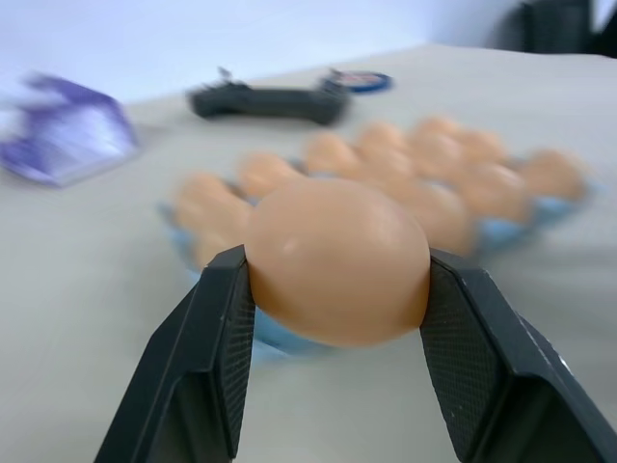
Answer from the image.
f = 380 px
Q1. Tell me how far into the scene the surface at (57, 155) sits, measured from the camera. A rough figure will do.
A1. Seen from the camera, the surface at (57, 155) lies at a depth of 380 mm.

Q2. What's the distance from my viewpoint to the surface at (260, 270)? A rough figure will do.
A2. The depth of the surface at (260, 270) is 87 mm.

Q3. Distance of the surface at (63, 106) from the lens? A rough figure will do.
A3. From where the picture was taken, the surface at (63, 106) is about 386 mm away.

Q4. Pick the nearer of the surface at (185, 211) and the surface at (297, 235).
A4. In the comparison between the surface at (185, 211) and the surface at (297, 235), the closer to the camera is the surface at (297, 235).

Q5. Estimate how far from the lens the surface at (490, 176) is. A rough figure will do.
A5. The photo places the surface at (490, 176) at a depth of 208 mm.

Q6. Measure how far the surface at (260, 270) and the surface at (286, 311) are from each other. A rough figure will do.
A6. The Euclidean distance from the surface at (260, 270) to the surface at (286, 311) measures 11 mm.

